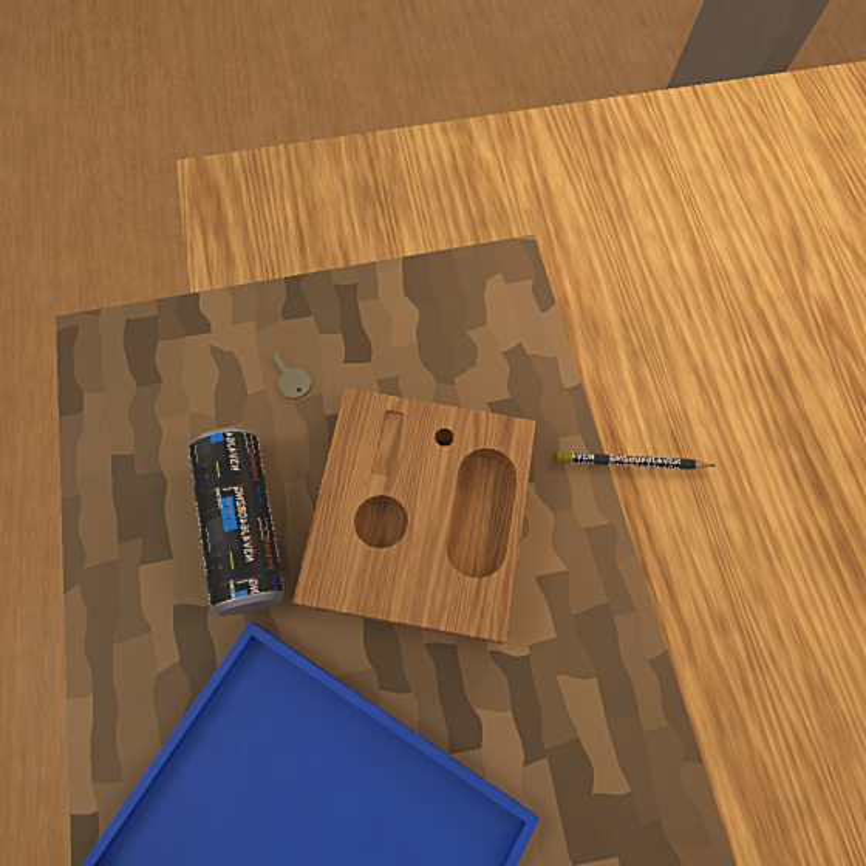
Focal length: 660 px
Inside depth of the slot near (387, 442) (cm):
0.4 cm
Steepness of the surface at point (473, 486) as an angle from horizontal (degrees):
0 degrees
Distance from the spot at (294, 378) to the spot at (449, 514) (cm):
18.4 cm
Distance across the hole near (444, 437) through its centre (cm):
1.5 cm
